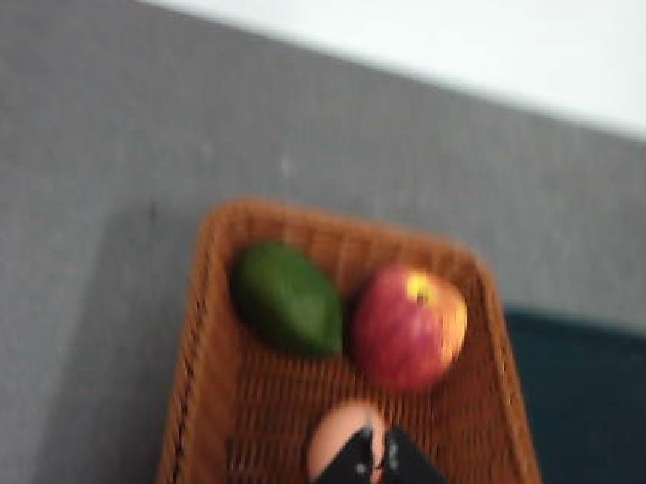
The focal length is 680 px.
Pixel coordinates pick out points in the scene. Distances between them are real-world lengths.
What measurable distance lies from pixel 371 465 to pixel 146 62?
56.8cm

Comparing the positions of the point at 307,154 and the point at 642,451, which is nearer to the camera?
the point at 642,451

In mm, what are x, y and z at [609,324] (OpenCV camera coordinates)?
(239, 69, 552)

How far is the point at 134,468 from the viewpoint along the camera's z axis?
376 millimetres

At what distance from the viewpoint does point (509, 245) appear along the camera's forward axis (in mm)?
591

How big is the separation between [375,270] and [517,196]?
23.4cm

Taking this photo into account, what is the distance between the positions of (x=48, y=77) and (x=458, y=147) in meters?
0.362

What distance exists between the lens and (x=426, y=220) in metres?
0.583

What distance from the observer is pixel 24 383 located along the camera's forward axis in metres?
0.394

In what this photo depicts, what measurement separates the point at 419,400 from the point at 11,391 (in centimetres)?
23.8

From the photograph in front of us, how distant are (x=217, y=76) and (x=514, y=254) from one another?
308mm

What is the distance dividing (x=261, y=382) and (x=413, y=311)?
0.104 meters

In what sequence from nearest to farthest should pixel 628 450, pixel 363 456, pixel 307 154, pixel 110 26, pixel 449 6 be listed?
pixel 363 456 < pixel 628 450 < pixel 307 154 < pixel 110 26 < pixel 449 6

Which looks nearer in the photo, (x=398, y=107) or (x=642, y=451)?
(x=642, y=451)

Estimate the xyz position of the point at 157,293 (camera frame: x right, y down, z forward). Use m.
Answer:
(-0.108, 0.034, 0.458)

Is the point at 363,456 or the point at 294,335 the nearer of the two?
the point at 363,456

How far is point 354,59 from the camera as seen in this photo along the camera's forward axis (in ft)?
2.379

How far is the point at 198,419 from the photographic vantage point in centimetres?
34.1

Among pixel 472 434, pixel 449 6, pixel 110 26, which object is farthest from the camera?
pixel 449 6

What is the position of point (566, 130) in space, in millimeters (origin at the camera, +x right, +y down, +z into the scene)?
(273, -125, 755)

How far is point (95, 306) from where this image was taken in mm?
440

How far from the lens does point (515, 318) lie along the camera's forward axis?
1.716 ft

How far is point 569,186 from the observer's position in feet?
2.232
